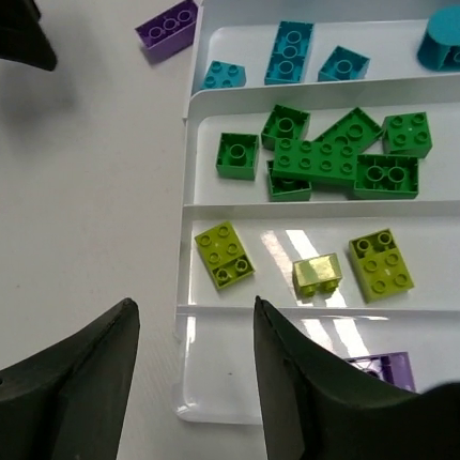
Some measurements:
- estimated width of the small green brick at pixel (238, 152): 1.3 in
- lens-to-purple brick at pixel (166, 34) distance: 16.1 in
